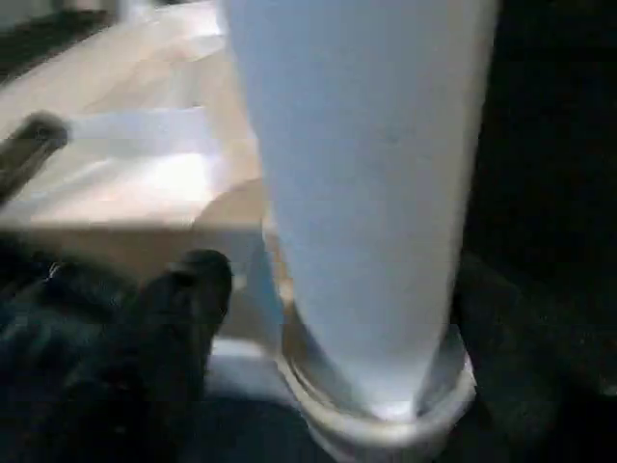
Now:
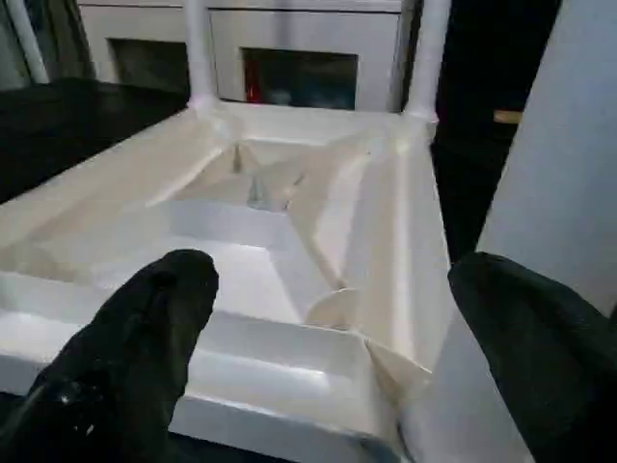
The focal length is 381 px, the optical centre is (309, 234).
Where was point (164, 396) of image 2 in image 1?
on the gripper
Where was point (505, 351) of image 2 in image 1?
on the gripper
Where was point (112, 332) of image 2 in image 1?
on the gripper
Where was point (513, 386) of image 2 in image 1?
on the gripper
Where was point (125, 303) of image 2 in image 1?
on the gripper
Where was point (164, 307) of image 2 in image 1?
on the gripper
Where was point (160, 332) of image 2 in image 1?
on the gripper
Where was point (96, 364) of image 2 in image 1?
on the gripper
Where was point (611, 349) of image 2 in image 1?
on the gripper
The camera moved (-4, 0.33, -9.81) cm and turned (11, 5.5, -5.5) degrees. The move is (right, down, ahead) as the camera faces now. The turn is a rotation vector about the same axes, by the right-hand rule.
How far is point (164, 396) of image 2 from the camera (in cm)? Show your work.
Same point in image 1: it moves with the camera, so can't triangulate
Depth by eye ≈ 6.9 cm
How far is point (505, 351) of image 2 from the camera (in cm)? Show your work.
Same point in image 1: it moves with the camera, so can't triangulate
Depth by eye ≈ 8.2 cm
